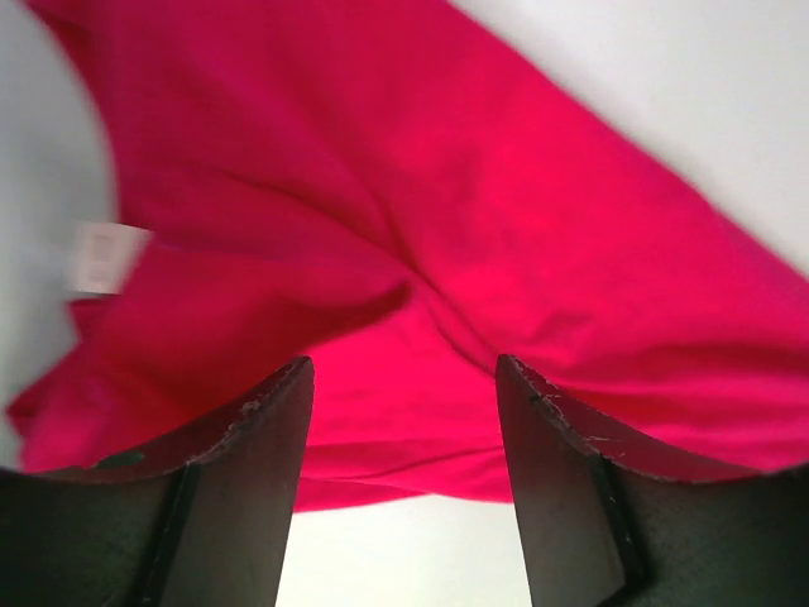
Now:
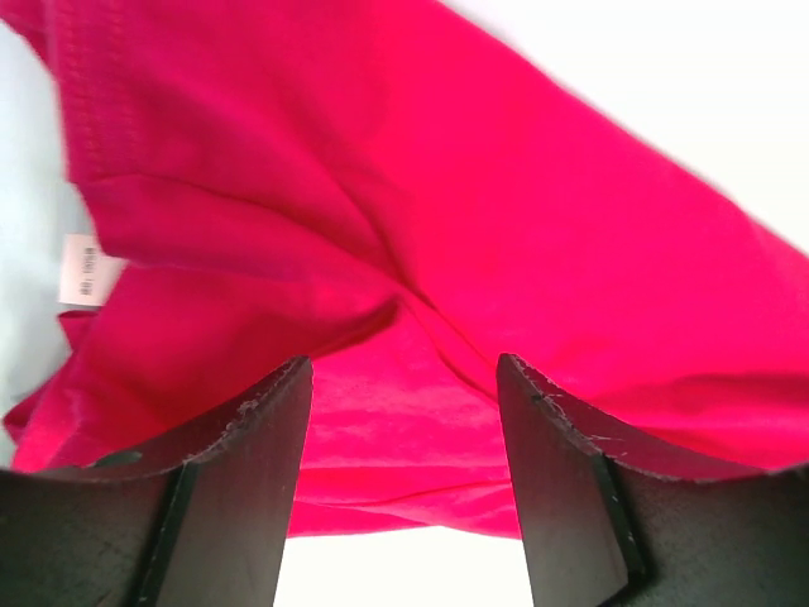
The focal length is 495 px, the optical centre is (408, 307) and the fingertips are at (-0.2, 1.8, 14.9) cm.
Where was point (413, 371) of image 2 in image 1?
[417, 349]
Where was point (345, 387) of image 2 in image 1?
[352, 368]
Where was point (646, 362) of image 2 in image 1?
[622, 333]
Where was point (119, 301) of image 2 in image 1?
[134, 289]
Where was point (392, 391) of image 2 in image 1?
[396, 369]
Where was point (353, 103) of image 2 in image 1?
[367, 98]
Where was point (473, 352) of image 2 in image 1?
[471, 329]
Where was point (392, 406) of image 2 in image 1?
[396, 383]
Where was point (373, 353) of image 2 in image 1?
[380, 334]
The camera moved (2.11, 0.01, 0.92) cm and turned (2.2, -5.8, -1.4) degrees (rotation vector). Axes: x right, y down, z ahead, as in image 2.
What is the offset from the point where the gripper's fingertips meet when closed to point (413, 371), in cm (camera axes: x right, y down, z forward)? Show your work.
Match in image 1: (417, 349)
Lens distortion: small
Corrected for the turn = (417, 349) rotated by (-2.2, 5.8, 1.4) degrees = (466, 369)
Parallax in x = 466 − 413 = 53 px
Pixels from centre = 466 − 408 = 58 px
Depth = (focal length × move right − pixels from centre × move ahead) ÷ parallax = (495 × 2.11 − 58 × 0.92) ÷ 53 = (1044.45 − 53.36) ÷ 53 = 991.09 ÷ 53 = 18.7 cm
Right of the camera = (x − centre x) × depth ÷ focal length = (413 − 408) × 18.7 ÷ 495 = 0.2 cm
Down from the camera = (y − centre y) × depth ÷ focal length = (371 − 307) × 18.7 ÷ 495 = 2.4 cm
From the fingertips = (right, down, depth) − fingertips = (0.2, 2.4, 18.7) − (-0.2, 1.8, 14.9) = (0.4, 0.6, 3.8) cm
Between the fingers? no
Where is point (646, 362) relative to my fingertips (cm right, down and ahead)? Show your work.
Match in image 1: (622, 333)
Lens distortion: small
Corrected for the turn = (622, 333) rotated by (-2.2, 5.8, 1.4) degrees = (684, 360)
Parallax in x = 684 − 646 = 38 px
Pixels from centre = 684 − 408 = 276 px
Depth = (focal length × move right − pixels from centre × move ahead) ÷ parallax = (495 × 2.11 − 276 × 0.92) ÷ 38 = (1044.45 − 253.92) ÷ 38 = 790.53 ÷ 38 = 20.8 cm
Right of the camera = (x − centre x) × depth ÷ focal length = (646 − 408) × 20.8 ÷ 495 = 10.0 cm
Down from the camera = (y − centre y) × depth ÷ focal length = (362 − 307) × 20.8 ÷ 495 = 2.3 cm
From the fingertips = (right, down, depth) − fingertips = (10.0, 2.3, 20.8) − (-0.2, 1.8, 14.9) = (10.2, 0.5, 5.9) cm
Between the fingers? no
